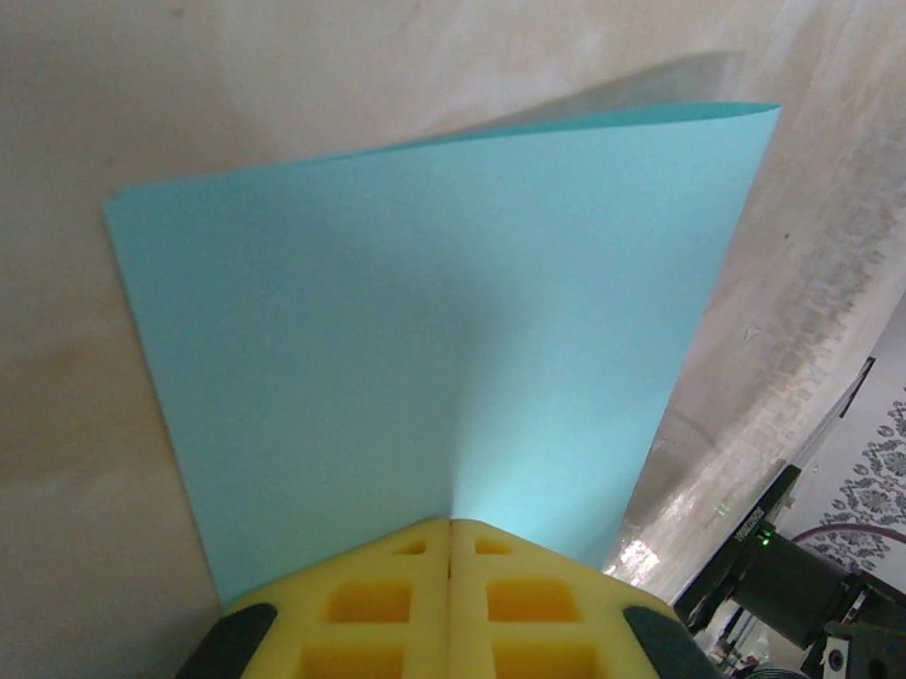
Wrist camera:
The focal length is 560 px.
Tell me how to nudge the arm so it's aiming right at the paper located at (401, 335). In millimetres, please.
Answer:
left: 6, up: 45
